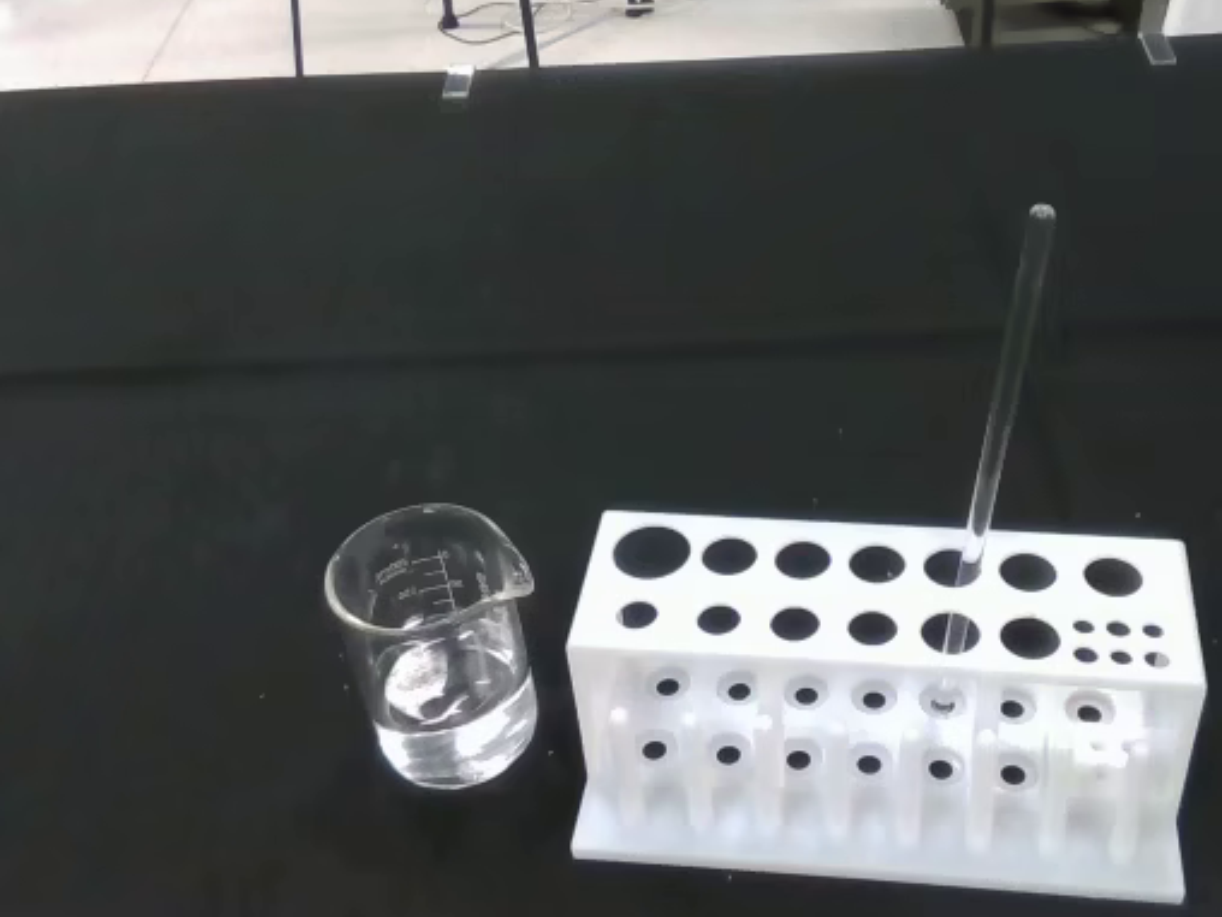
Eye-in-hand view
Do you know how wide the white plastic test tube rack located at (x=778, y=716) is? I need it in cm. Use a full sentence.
Side to side, the width of the white plastic test tube rack located at (x=778, y=716) is about 13.1 centimeters.
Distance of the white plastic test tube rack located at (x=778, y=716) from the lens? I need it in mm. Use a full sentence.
Measured from the camera, the white plastic test tube rack located at (x=778, y=716) is 549 millimeters away.
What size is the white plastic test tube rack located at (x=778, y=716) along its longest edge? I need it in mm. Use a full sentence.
The longest measurement of the white plastic test tube rack located at (x=778, y=716) is around 226 millimeters.
